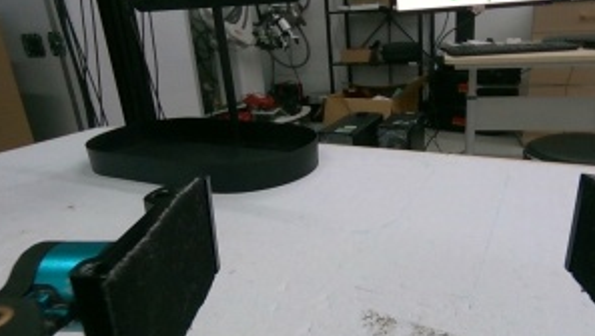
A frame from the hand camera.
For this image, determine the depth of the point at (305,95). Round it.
3.6 meters
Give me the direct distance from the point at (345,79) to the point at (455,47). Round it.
2.0 meters
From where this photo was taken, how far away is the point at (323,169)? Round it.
0.5 meters
